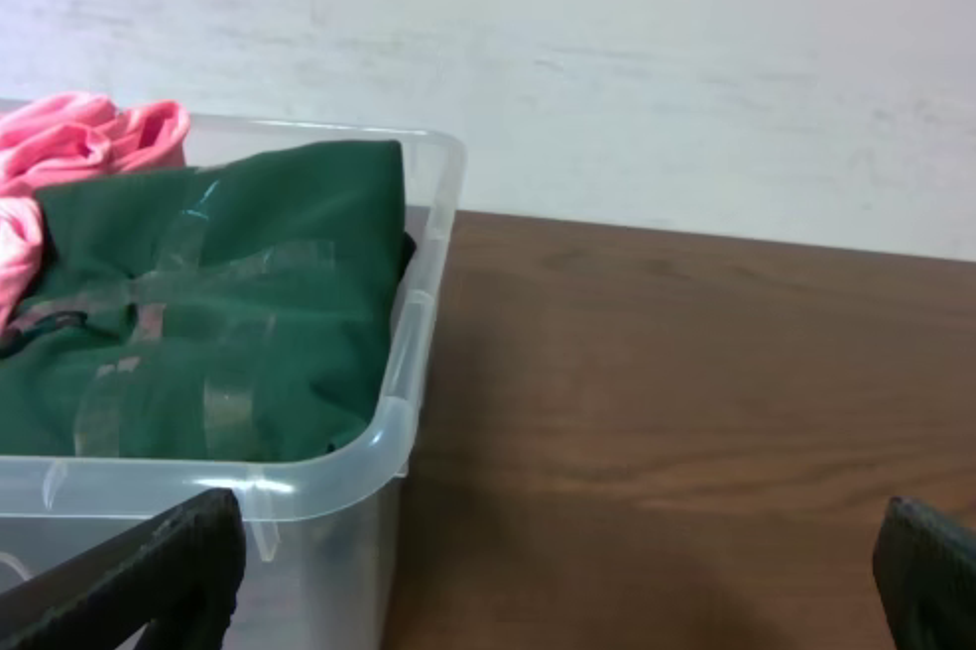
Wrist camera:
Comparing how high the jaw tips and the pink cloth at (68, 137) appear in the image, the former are lower.
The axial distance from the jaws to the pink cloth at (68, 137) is 20 centimeters.
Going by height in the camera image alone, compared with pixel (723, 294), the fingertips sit lower.
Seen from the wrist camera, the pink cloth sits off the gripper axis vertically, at 3 centimeters up.
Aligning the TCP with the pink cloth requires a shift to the left.
